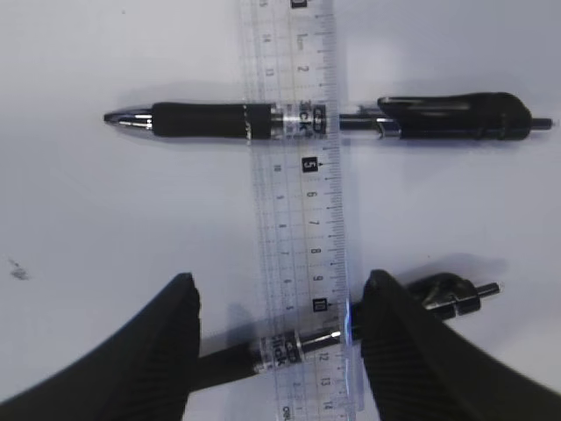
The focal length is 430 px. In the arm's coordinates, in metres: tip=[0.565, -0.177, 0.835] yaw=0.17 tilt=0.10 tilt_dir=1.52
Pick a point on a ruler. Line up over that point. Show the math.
Ruler: pixel (287, 34)
Going straight down, the gripper lands at: (274, 242)
Error right in the picture ≈ 0.004 m
Error up in the picture ≈ 0.066 m
Picture right, in the arm's axes = (cos(yaw), sin(yaw)) = (cos(0.17), sin(0.17)) = (0.986, 0.169)
Picture up, in the arm's axes = (-sin(yaw), cos(yaw)) = (-0.169, 0.986)
Move = error right × picture right + error up × picture up = 0.004 × (0.986, 0.169) + 0.066 × (-0.169, 0.986) = (-0.007, 0.066) m
Target = tip + move = (0.565, -0.177) + (-0.007, 0.066) = (0.558, -0.111) m
Distance to move = √((-0.007)² + 0.066²) = 0.066 m
Lined up already (within 0.02 m)? 0.066 ≥ 0.02, so no
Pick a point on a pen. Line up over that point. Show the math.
Pen: pixel (486, 116)
Going straight down, the gripper lands at: (274, 242)
Error right in the picture ≈ 0.069 m
Error up in the picture ≈ 0.041 m
Picture right, in the arm's axes = (cos(yaw), sin(yaw)) = (cos(0.17), sin(0.17)) = (0.986, 0.169)
Picture up, in the arm's axes = (-sin(yaw), cos(yaw)) = (-0.169, 0.986)
Move = error right × picture right + error up × picture up = 0.069 × (0.986, 0.169) + 0.041 × (-0.169, 0.986) = (0.061, 0.052) m
Target = tip + move = (0.565, -0.177) + (0.061, 0.052) = (0.626, -0.125) m
Distance to move = √(0.061² + 0.052²) = 0.080 m
Lined up already (within 0.02 m)? 0.080 ≥ 0.02, so no
